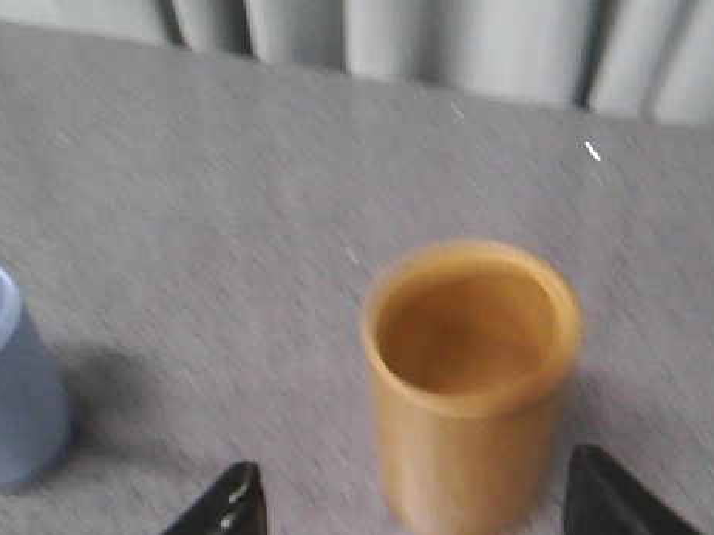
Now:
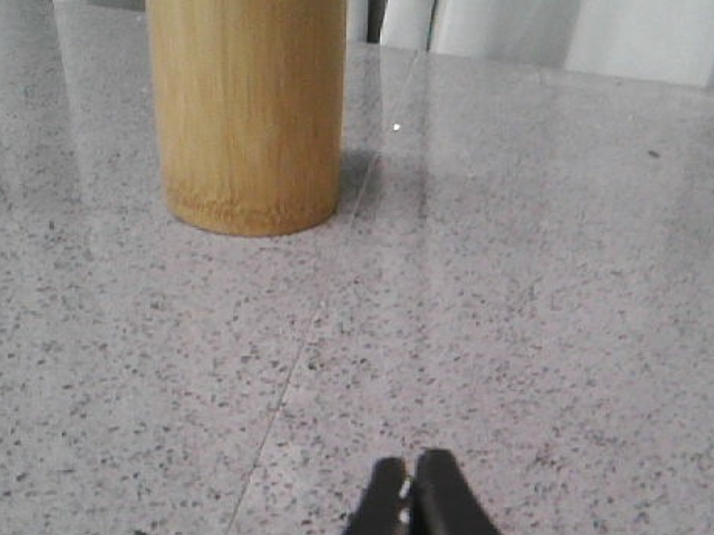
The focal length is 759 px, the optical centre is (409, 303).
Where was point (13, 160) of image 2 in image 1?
[249, 422]
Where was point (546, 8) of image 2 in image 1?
out of view
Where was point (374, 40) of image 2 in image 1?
[581, 96]
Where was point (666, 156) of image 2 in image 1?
out of view
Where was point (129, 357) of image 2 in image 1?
out of view
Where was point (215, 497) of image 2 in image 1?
out of view
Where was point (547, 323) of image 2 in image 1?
out of view
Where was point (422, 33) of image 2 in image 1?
[638, 95]
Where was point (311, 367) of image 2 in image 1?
out of view
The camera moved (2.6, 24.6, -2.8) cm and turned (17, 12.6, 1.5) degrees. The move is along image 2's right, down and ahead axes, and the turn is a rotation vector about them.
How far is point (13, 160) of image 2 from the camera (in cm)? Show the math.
In image 1: (249, 422)
Lens distortion: small
Without the rotation = (249, 422) rotated by (-17, -12.6, -1.5) degrees = (41, 701)
Parallax in y = 701 - 160 = 541 px
Pixels from centre = 701 - 303 = 398 px
Depth = (focal length × move down - pixels from centre × move ahead) / parallax = (759 × 24.6 - 398 × (-2.8)) / 541 = (18671.4 - (-1114.4)) / 541 = 19785.8 / 541 = 36.6 cm
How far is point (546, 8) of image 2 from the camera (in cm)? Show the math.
In image 1: out of view, so can't triangulate
Depth by eye ≈ 64.4 cm
